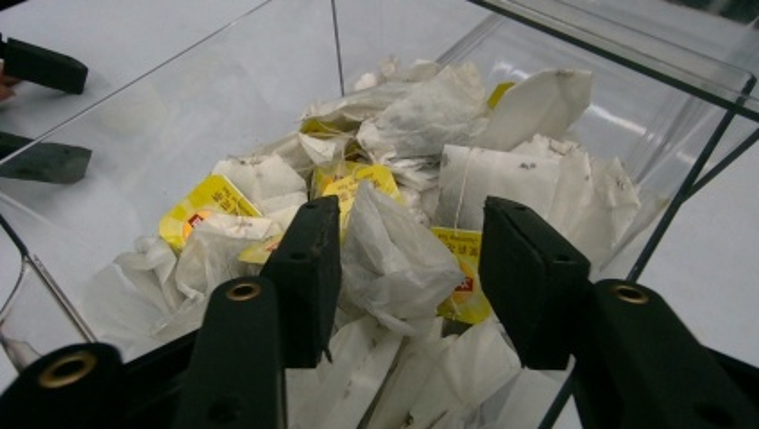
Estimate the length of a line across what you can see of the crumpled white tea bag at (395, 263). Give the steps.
Real size ≈ 2.9 cm
Edges: (369, 315), (416, 223)
Apparent size = √((416 − 369)² + (315 − 223)²) = 103 px
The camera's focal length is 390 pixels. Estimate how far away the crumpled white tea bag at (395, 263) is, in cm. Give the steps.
Depth = focal length × real size ÷ apparent size = 390 × 2.9 ÷ 103 = 11.0 cm
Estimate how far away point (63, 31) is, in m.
0.311
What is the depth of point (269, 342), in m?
0.056
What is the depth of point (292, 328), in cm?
7.3
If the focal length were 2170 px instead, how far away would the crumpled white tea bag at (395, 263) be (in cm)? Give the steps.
Depth = focal length × real size ÷ apparent size = 2170 × 2.9 ÷ 103 = 61.1 cm
